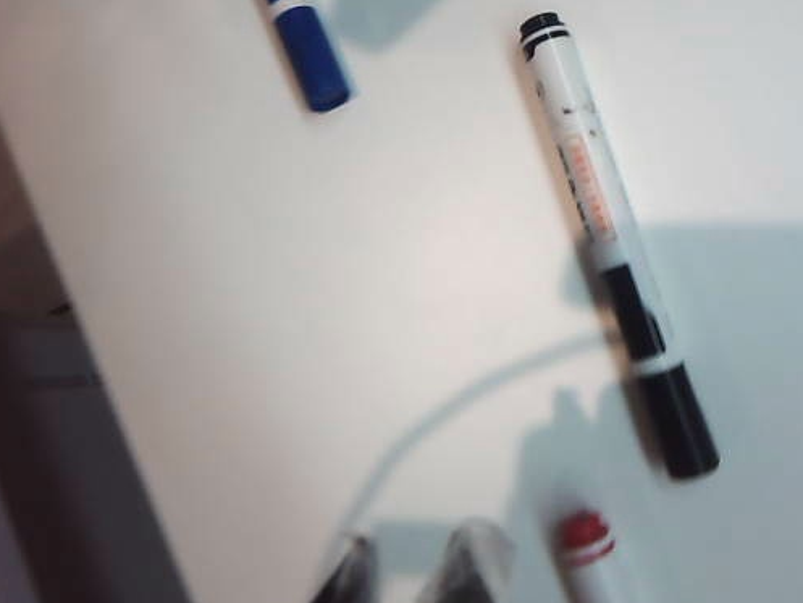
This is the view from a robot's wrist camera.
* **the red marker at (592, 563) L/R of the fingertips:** right
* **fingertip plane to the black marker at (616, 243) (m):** 0.13
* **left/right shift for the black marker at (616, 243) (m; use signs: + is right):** 0.05
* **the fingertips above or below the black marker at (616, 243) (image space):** below
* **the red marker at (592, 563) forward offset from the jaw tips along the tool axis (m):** 0.08
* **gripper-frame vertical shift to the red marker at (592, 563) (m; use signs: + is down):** 0.11
